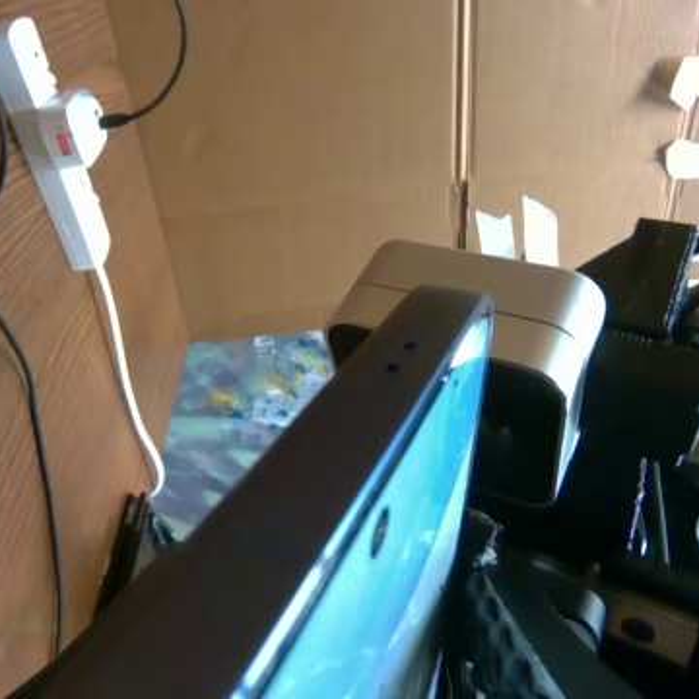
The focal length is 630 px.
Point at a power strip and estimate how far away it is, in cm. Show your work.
Pixel: (59, 133)
Edge pixels: (23, 153), (95, 123)
Apparent span = √((95 − 23)² + (153 − 123)²) = 78 px
Real span ≈ 6.1 cm
Distance = focal length × real span ÷ apparent span = 630 × 6.1 ÷ 78 = 49.3 cm
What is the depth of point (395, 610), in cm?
6.9
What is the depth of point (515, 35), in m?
0.800
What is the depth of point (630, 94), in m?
0.842
